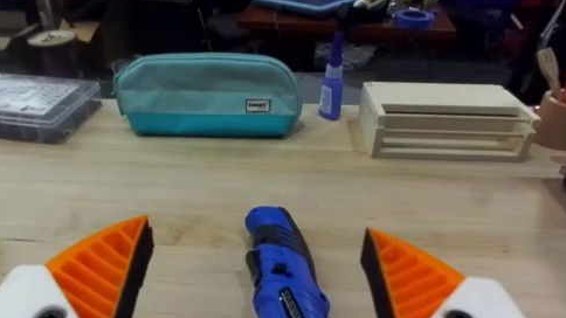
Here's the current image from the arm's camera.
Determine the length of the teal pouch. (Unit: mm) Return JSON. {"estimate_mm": 240}
